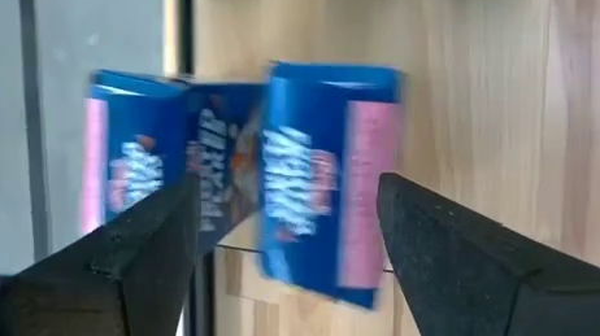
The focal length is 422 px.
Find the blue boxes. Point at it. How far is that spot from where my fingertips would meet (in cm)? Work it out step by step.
Where the fingertips would meet: at (291, 190), depth ≈ 11.0 cm
Blue boxes: at (332, 178), depth ≈ 12.4 cm
Forward = object depth − fingertip depth = 12.4 − 11.0 = 1.4 cm
Right of the fingertips ≈ 1.4 cm
Down from the fingertips ≈ -0.1 cm
Distance = √(forward² + right² + down²) = √(1.4² + 1.4² + (-0.1)²) = 2.0 cm
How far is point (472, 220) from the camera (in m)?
0.077
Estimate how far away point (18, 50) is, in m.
1.567
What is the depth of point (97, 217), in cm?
15.6
